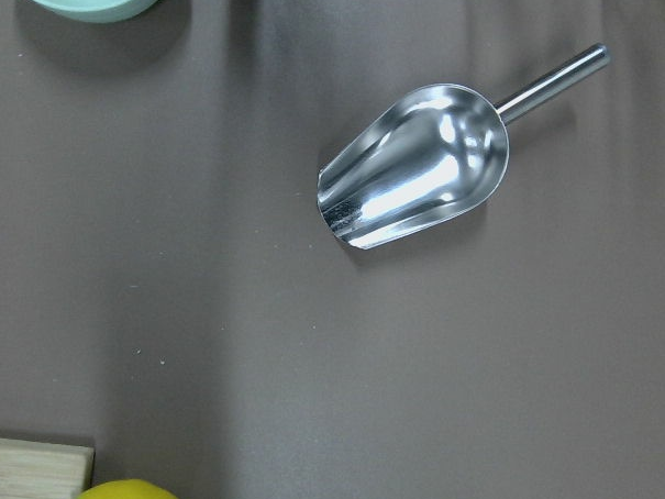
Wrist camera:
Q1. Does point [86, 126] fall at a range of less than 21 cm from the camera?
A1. No

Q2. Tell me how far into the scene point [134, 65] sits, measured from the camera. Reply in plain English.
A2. The depth of point [134, 65] is 39.6 cm.

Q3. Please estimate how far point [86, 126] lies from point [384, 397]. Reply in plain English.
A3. The distance of point [86, 126] from point [384, 397] is about 30.9 cm.

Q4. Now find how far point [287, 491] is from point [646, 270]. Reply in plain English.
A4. The distance of point [646, 270] from point [287, 491] is about 33.6 cm.

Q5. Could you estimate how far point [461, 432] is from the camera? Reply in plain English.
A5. The range from the camera to point [461, 432] is 39.6 cm.

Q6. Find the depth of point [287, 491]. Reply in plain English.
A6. Point [287, 491] appears at a camera distance of 38.4 cm.

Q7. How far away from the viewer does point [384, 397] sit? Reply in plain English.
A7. Relative to the camera, point [384, 397] sits at a depth of 39.3 cm.

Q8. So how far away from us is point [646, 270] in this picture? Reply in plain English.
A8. Measured from the camera, point [646, 270] is 41.3 cm away.

